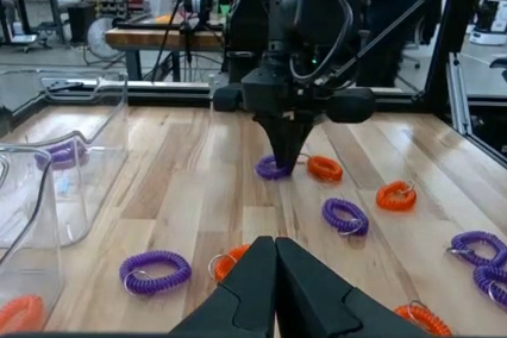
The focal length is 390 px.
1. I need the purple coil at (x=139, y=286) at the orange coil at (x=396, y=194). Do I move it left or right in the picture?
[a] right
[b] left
a
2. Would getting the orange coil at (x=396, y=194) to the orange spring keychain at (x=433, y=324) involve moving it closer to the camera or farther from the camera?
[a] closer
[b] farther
a
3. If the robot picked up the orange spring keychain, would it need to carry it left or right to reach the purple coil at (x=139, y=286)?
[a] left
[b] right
a
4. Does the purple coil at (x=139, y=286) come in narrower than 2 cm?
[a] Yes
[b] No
b
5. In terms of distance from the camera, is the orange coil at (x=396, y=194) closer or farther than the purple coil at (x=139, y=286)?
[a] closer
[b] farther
b
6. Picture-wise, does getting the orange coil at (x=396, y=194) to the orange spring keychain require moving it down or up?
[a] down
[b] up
a
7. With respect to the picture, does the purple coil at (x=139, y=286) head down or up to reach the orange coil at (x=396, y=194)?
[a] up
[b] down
a
